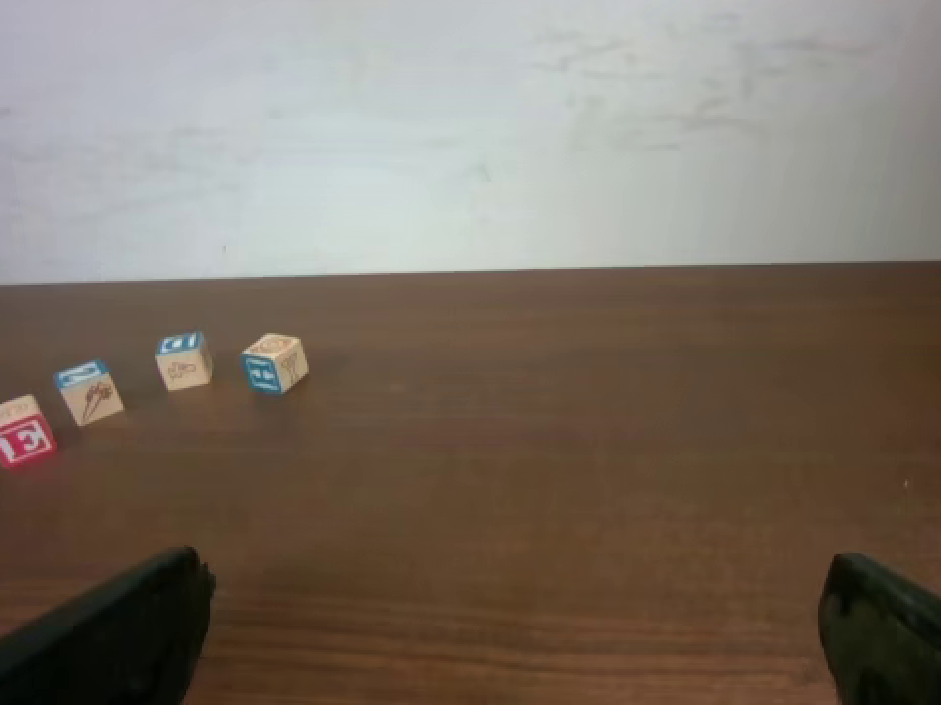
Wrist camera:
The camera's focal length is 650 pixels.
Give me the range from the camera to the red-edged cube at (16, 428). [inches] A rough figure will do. 16 in
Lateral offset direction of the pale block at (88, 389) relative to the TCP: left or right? Left
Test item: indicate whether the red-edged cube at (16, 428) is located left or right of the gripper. Left
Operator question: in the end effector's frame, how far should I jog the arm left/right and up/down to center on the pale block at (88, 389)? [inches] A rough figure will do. 12 in left, 5 in down
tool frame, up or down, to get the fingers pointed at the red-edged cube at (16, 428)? Down
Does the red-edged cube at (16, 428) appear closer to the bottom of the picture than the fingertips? No
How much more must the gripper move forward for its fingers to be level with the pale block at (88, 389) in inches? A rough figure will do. 12 in
